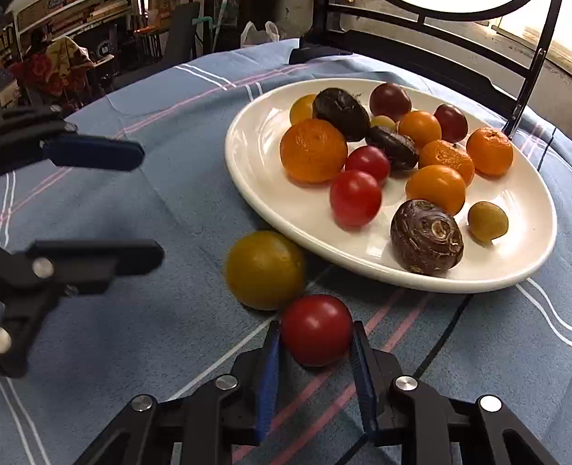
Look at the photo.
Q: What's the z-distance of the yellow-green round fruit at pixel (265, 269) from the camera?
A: It's about 11.9cm away.
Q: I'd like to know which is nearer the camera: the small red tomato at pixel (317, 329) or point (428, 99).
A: The small red tomato at pixel (317, 329), by the look of it.
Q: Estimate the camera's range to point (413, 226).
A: That's 13.2cm.
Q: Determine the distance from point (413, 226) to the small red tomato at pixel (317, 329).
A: The distance is about 7.1cm.
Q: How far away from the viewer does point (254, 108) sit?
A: 21.8cm or so.
